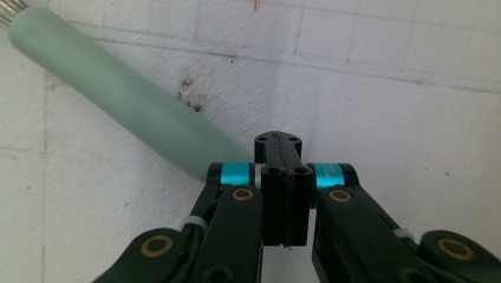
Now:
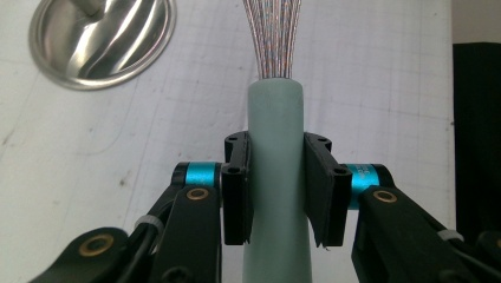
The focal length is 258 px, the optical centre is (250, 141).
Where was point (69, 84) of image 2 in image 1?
out of view
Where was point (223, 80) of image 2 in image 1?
out of view
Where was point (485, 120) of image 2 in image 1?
out of view
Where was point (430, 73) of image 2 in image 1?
out of view
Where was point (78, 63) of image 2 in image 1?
out of view
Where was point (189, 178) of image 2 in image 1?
on the gripper
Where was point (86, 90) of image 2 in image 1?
out of view
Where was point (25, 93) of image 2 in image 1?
out of view
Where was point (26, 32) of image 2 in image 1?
out of view
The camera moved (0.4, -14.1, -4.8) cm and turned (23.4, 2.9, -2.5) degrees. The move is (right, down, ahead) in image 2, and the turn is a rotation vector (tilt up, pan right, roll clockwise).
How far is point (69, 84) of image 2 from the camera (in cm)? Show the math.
Match in image 1: out of view, so can't triangulate
Estimated depth ≈ 23.5 cm
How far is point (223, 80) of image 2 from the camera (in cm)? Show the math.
Match in image 1: out of view, so can't triangulate
Estimated depth ≈ 23.0 cm
